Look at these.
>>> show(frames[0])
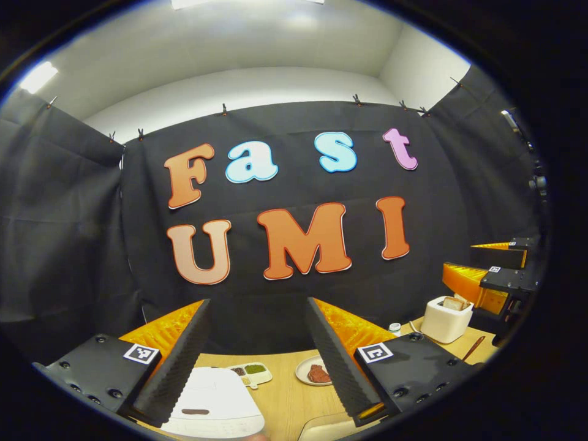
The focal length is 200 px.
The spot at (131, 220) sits eighty-one centimetres from the camera.
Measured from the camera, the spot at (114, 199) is seventy-four centimetres away.
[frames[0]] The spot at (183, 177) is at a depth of eighty-five centimetres.
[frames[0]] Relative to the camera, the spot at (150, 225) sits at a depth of eighty-four centimetres.
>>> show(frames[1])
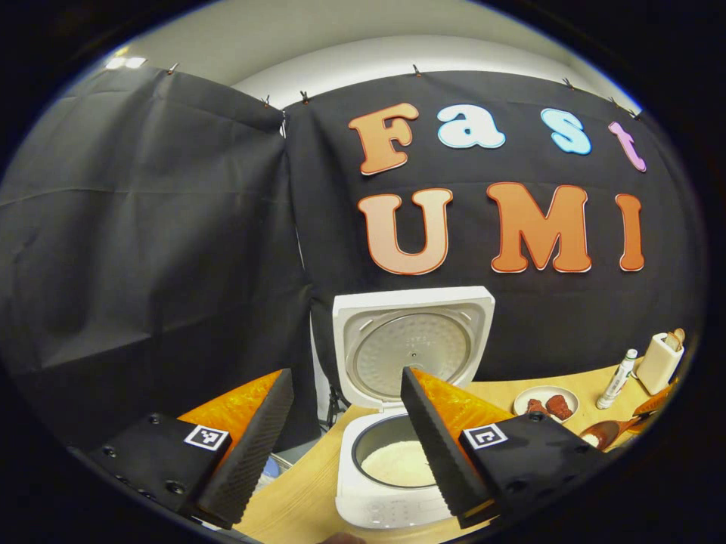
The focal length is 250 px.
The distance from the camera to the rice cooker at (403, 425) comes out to thirty-seven centimetres.
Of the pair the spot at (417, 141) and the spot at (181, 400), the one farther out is the spot at (417, 141).
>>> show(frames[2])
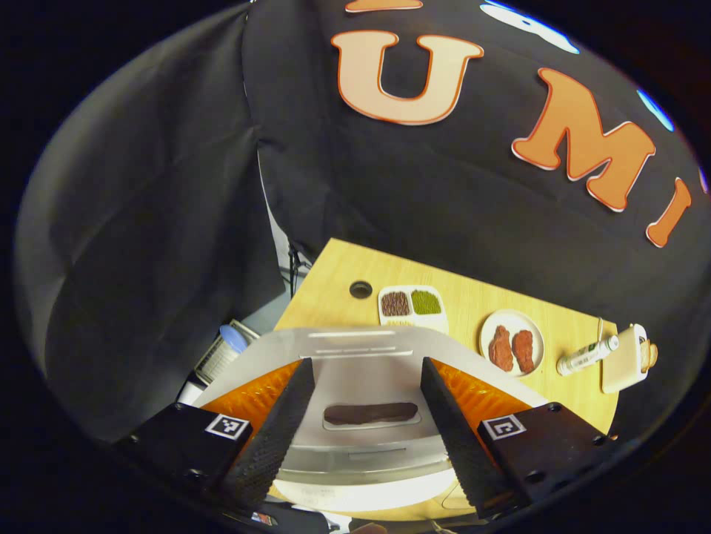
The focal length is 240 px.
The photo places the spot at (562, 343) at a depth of forty-eight centimetres.
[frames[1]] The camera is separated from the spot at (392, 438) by thirty-seven centimetres.
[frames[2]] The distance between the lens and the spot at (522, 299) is sixty-one centimetres.
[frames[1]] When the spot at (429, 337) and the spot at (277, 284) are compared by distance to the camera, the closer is the spot at (429, 337).
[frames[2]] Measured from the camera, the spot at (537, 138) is thirty-one centimetres away.
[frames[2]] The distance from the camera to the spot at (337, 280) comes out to sixty-one centimetres.
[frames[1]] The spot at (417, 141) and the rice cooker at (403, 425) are ninety-five centimetres apart.
